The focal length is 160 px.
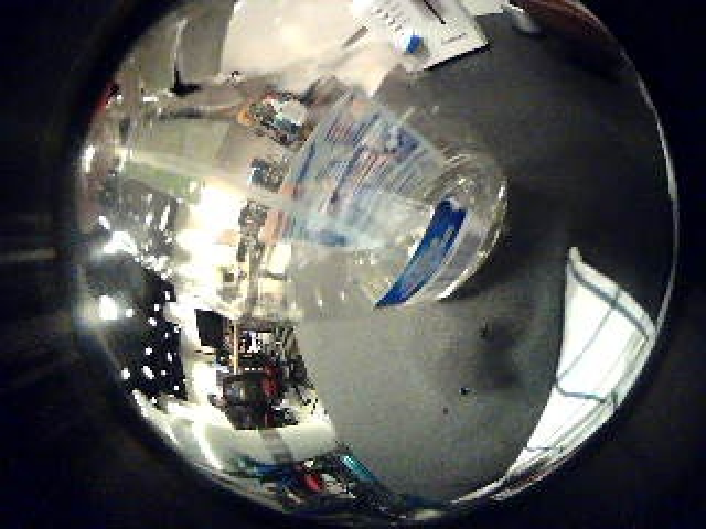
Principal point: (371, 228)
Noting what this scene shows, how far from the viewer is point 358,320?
172mm

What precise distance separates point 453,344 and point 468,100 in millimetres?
247

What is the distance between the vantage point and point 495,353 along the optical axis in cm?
7.5

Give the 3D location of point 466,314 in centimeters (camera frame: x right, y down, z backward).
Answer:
(6.4, 6.5, -10.1)

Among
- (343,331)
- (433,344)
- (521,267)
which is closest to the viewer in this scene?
(521,267)

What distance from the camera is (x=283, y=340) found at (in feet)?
6.148

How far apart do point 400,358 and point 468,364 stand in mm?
62

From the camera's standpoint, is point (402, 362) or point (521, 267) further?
point (402, 362)

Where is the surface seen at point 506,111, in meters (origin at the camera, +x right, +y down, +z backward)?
(0.127, -0.111, -0.114)

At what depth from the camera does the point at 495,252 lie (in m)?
0.100

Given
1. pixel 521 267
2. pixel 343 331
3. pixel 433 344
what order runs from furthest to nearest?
pixel 343 331, pixel 433 344, pixel 521 267

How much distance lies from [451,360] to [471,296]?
0.052m

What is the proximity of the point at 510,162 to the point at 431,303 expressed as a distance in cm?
13.3

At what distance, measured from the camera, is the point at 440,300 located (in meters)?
0.119

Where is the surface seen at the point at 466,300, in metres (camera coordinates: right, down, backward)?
(0.065, 0.056, -0.105)

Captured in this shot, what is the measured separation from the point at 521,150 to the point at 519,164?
0.046 ft

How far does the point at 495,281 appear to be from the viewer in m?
0.095

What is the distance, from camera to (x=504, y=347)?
73 mm

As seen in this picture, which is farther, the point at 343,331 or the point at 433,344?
the point at 343,331

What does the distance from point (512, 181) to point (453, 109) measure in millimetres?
124

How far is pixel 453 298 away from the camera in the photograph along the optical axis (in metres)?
0.112

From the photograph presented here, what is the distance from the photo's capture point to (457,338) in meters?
0.098
